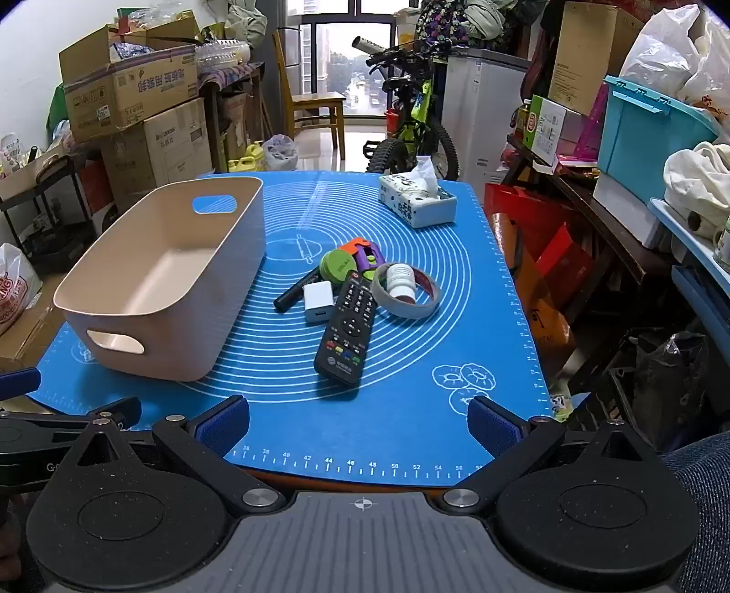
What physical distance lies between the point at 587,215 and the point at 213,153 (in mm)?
1453

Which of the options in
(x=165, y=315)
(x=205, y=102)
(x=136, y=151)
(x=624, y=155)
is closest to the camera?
(x=165, y=315)

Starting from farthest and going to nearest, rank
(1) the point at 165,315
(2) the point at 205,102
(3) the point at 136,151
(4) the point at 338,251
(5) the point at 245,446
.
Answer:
1. (2) the point at 205,102
2. (3) the point at 136,151
3. (4) the point at 338,251
4. (5) the point at 245,446
5. (1) the point at 165,315

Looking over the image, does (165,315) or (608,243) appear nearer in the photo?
(165,315)

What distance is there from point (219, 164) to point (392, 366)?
1413 millimetres

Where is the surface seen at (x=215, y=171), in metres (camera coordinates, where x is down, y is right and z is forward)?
(-0.684, -0.673, 1.350)

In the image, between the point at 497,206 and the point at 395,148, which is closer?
the point at 395,148

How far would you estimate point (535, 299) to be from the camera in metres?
0.82

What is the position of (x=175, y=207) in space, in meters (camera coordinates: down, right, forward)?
(-0.186, -0.306, 0.477)

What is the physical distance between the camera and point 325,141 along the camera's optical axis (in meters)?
2.46

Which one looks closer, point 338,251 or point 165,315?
point 165,315

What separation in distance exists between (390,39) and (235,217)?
307.4 centimetres

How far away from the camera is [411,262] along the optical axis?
1.667 feet

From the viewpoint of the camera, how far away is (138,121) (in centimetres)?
76.4

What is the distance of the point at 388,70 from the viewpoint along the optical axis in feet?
3.92

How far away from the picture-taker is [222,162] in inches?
54.41

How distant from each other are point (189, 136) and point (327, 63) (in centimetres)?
229.9

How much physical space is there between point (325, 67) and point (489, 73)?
2.15 m

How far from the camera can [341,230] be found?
1.871 feet

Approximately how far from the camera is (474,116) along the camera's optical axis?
1300mm

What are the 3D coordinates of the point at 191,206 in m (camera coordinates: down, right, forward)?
(-0.185, -0.278, 0.483)

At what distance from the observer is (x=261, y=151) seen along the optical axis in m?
1.75
